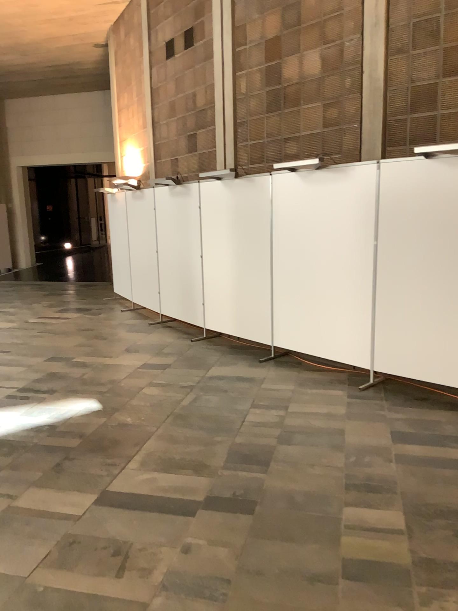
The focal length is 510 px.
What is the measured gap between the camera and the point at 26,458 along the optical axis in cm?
337

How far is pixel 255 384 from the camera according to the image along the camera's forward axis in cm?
465

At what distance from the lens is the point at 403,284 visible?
4.25 m

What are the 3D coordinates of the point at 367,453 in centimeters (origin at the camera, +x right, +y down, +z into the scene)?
(90, 100, 330)

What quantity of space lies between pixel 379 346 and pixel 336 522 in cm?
220

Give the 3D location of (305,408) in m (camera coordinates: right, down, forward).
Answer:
(0.62, 0.88, 4.07)

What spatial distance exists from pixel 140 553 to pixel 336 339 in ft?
9.68

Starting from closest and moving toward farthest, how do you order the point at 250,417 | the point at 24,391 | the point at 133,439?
the point at 133,439 → the point at 250,417 → the point at 24,391

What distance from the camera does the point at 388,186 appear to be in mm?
4219

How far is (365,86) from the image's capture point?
14.8 ft

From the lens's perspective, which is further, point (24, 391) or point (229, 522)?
point (24, 391)

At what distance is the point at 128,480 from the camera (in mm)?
3057

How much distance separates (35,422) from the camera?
3.90m

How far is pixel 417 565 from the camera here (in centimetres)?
226

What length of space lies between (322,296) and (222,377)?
1.24m

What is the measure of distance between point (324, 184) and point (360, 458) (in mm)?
2529

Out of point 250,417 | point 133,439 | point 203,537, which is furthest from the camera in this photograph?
point 250,417

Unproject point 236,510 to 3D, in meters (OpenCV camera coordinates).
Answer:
(0.04, 1.14, 2.72)

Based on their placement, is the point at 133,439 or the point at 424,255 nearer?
the point at 133,439

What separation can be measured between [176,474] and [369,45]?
3.90 m

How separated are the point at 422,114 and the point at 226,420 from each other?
9.75 ft

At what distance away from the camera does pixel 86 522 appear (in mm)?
2646
